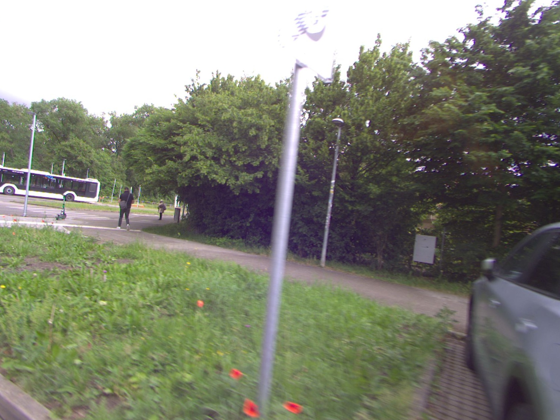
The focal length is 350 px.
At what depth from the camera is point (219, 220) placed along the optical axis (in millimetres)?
13580

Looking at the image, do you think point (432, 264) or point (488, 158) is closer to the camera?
point (488, 158)

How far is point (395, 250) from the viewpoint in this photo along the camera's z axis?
36.6 ft

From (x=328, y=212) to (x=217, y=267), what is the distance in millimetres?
5244

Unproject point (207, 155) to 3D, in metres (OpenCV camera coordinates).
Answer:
(-2.34, -1.68, 11.06)

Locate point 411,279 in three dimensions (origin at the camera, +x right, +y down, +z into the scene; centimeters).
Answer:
(370, 190, 990)

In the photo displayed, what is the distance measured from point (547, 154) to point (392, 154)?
12.5 feet

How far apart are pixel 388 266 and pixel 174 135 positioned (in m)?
9.21

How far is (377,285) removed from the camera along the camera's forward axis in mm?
8269

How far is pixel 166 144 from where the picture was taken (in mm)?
13164

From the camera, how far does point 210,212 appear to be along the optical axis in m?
14.0

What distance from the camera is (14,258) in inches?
234

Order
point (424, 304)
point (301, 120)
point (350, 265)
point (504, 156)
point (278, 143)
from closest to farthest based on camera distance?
point (301, 120) < point (424, 304) < point (504, 156) < point (350, 265) < point (278, 143)

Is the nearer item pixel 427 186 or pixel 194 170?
pixel 427 186

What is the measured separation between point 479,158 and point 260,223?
7.73 meters

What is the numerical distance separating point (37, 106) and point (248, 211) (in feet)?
283

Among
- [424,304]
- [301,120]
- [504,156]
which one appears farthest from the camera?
[504,156]

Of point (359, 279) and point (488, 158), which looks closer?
point (488, 158)

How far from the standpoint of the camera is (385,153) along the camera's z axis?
10.0 meters

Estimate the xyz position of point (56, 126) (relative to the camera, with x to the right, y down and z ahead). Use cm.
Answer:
(-5073, -1813, 7675)

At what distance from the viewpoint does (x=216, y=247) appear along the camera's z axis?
37.9 feet

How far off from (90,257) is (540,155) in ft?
31.6

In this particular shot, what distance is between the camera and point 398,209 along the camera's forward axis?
1204cm
